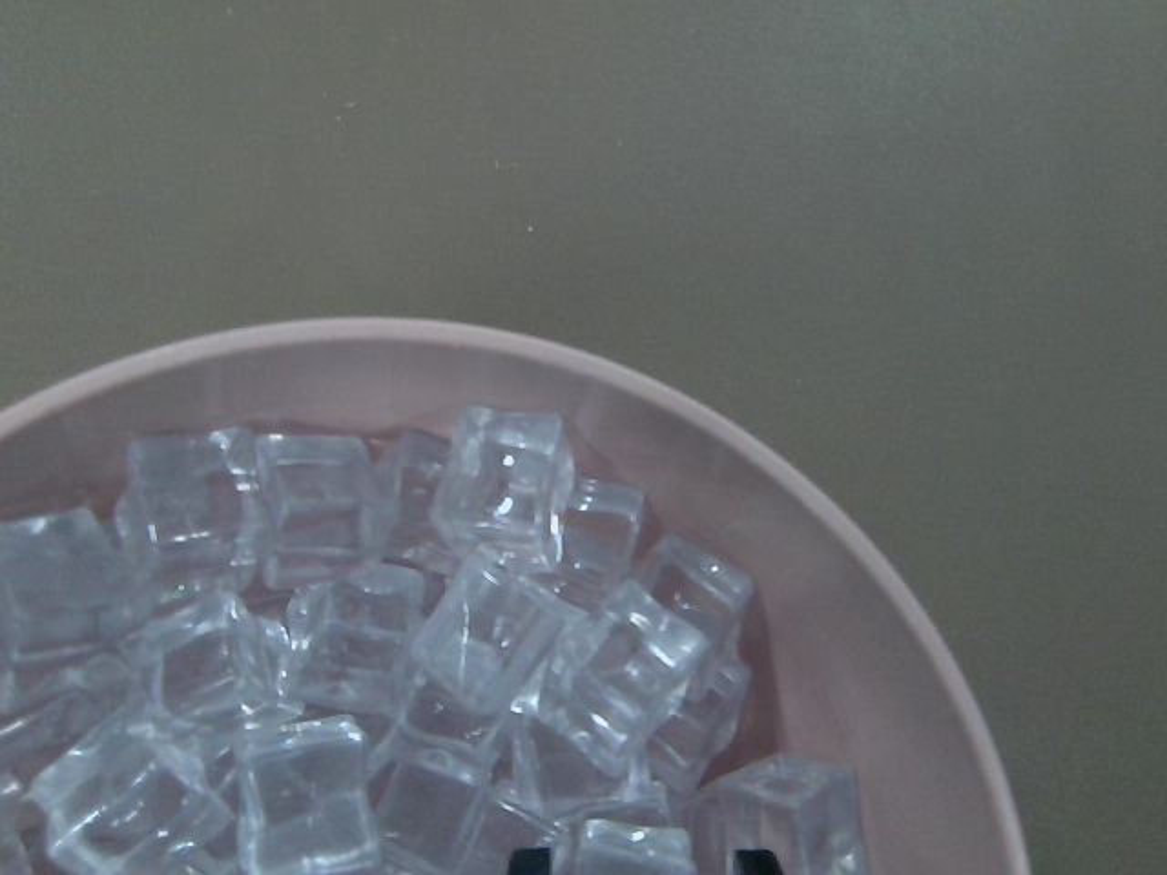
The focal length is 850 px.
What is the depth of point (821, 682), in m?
0.169
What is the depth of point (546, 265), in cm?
23.6
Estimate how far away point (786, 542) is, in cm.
15.1
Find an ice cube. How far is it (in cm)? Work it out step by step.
Location: (507, 474)
Edges: (494, 546), (517, 413)
Span in the image = sqrt((517 - 494)^2 + (546 - 413)^2) = 135 px
True span ≈ 2.5 cm
Distance = focal length * true span / span in the image = 850 * 2.5 / 135 = 15.7 cm
